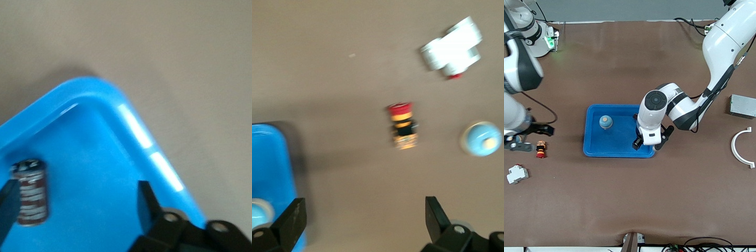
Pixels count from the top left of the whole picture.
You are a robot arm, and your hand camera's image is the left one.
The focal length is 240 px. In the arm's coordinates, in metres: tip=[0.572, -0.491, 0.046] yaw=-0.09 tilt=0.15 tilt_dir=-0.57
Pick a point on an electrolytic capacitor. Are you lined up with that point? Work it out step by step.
Electrolytic capacitor: pixel (31, 191)
Where the gripper would land: (74, 169)
Error right in the image: about -0.033 m
Error up in the image: about -0.001 m
Image right, in the arm's axes = (cos(yaw), sin(yaw)) = (cos(-0.09), sin(-0.09)) = (0.996, -0.090)
Image up, in the arm's axes = (-sin(yaw), cos(yaw)) = (0.090, 0.996)
Move = error right * image right + error up * image up = -0.033 * (0.996, -0.090) + (-0.001) * (0.090, 0.996) = (-0.033, 0.002) m
Target = tip + move = (0.572, -0.491) + (-0.033, 0.002) = (0.539, -0.489) m
Length of the move = sqrt((-0.033)^2 + 0.002^2) = 0.033 m
Lined up (within 0.02 m)? 0.033 >= 0.02, so no
